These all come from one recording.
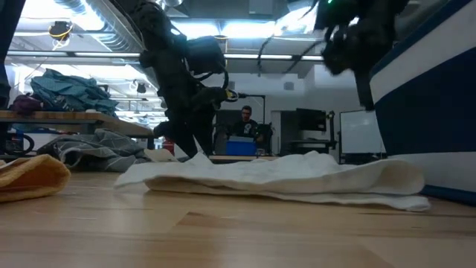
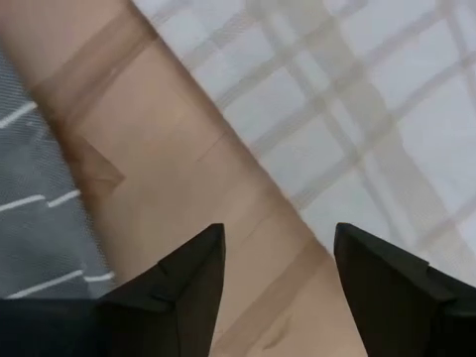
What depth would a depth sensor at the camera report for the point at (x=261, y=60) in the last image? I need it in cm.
About 13.2 centimetres

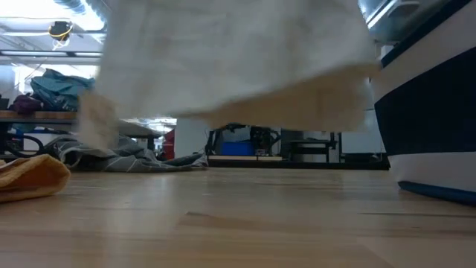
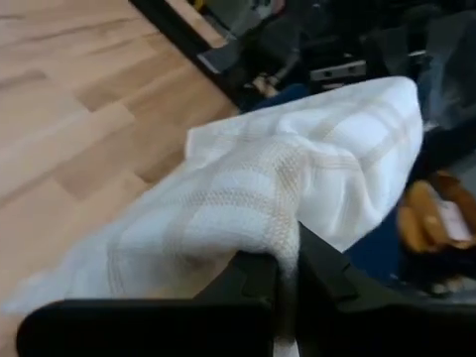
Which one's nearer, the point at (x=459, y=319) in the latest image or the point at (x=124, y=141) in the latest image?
The point at (x=459, y=319) in the latest image

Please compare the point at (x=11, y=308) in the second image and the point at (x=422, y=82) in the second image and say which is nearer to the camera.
The point at (x=11, y=308) in the second image

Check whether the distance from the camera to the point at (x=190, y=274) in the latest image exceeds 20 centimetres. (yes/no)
No

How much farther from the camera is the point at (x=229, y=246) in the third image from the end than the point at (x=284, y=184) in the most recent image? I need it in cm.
3.3 centimetres

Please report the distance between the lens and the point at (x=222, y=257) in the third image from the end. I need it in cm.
About 9.7 centimetres

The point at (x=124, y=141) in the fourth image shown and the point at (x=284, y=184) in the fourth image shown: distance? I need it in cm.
About 41.5 centimetres

